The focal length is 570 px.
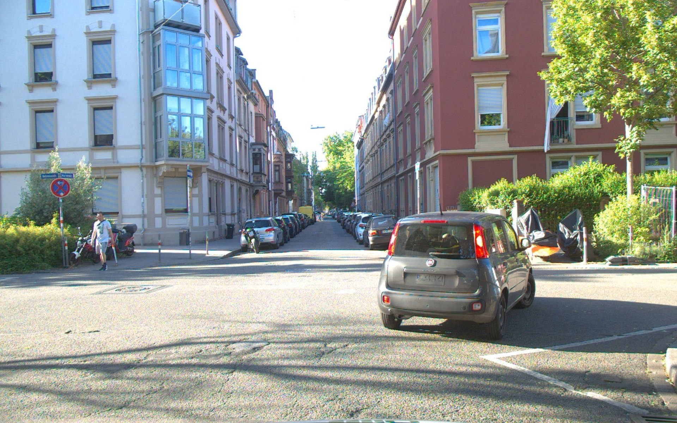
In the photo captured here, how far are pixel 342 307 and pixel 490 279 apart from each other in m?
3.02

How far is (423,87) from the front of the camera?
3131 centimetres

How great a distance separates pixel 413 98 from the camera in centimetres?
3484

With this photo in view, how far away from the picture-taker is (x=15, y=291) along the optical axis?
12472 mm

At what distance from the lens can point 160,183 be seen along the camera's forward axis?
28625mm

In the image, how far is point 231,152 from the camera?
40558 millimetres

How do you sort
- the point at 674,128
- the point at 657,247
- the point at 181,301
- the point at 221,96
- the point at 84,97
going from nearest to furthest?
the point at 181,301
the point at 657,247
the point at 674,128
the point at 84,97
the point at 221,96

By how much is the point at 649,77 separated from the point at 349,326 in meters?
12.3

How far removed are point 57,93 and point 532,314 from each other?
27.9 metres

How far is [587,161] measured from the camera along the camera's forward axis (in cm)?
2342

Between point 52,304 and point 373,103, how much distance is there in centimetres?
5224

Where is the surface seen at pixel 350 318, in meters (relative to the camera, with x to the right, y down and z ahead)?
(0.09, 1.52, 8.22)

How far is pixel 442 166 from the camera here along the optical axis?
2664cm

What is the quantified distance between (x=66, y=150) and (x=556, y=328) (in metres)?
27.7

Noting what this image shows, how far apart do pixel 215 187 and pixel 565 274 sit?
2446 centimetres

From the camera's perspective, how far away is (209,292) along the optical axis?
10993 mm

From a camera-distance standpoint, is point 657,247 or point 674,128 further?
point 674,128

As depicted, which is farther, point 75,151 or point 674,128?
point 75,151

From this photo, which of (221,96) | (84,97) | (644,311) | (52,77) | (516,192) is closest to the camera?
(644,311)

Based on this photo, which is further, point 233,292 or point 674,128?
point 674,128

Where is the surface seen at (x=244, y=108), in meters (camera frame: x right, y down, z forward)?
(-8.31, -7.95, 47.79)

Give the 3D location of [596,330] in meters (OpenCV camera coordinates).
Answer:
(3.35, 1.55, 7.55)

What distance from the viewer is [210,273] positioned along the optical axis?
15.2 meters
